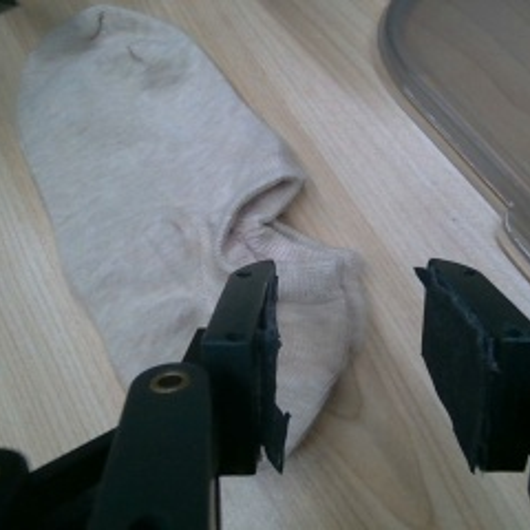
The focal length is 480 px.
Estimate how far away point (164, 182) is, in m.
0.177
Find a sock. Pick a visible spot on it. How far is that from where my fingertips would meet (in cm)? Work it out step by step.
Where the fingertips would meet: pixel (348, 292), depth ≈ 11.2 cm
Sock: pixel (168, 177), depth ≈ 17.8 cm
Ahead = object depth − fingertip depth = 17.8 − 11.2 = 6.6 cm
Right of the fingertips ≈ -6.1 cm
Down from the fingertips ≈ -3.9 cm
Straight-line distance = √(ahead² + right² + down²) = √(6.6² + (-6.1)² + (-3.9)²) = 9.8 cm
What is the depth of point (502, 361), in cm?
6.9
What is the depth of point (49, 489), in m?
0.061
